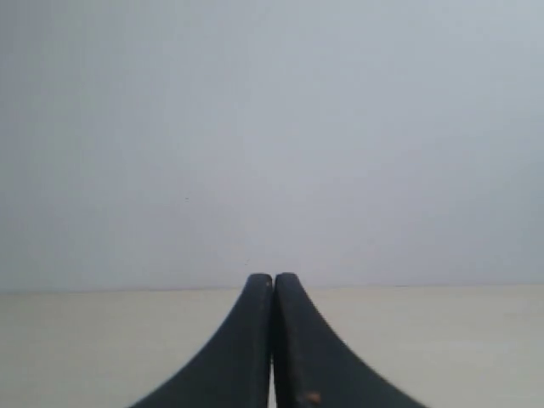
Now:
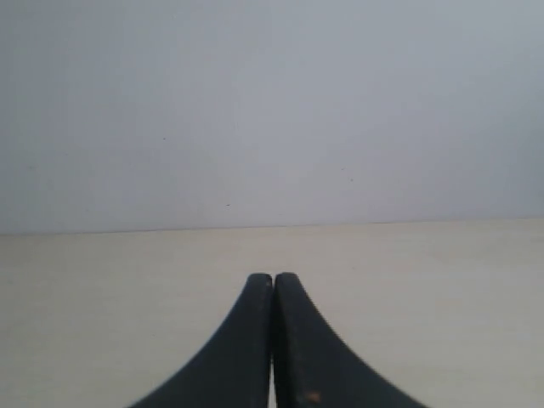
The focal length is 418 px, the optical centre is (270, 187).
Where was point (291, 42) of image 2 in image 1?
[316, 110]
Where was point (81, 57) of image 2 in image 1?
[119, 122]
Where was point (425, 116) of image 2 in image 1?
[448, 180]
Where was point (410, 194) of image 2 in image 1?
[435, 257]
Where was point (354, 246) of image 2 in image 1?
[378, 311]
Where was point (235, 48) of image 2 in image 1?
[262, 114]
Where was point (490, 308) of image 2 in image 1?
[523, 383]
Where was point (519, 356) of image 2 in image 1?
out of view
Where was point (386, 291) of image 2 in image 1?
[413, 360]
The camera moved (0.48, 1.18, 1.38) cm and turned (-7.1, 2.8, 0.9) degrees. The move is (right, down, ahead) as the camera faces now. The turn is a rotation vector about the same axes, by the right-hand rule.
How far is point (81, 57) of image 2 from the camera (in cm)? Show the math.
Same point in image 1: (119, 122)
Lens distortion: small
Without the rotation = (119, 122) rotated by (7.1, -2.8, -0.9) degrees = (89, 68)
Parallax in y = 68 - 57 = 11 px
Pixels from centre = 68 - 187 = -119 px
Depth = (focal length × move down - pixels from centre × move ahead) / parallax = (418 × 1.18 - (-119) × 1.38) / 11 = (493.24 - (-164.22)) / 11 = 657.46 / 11 = 59.8 cm
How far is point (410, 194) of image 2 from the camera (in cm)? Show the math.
Same point in image 1: (435, 257)
Lens distortion: small
Without the rotation = (435, 257) rotated by (7.1, -2.8, -0.9) degrees = (411, 201)
Parallax in y = 201 - 194 = 7 px, too small to triangulate
Depth ≈ 67.4 cm
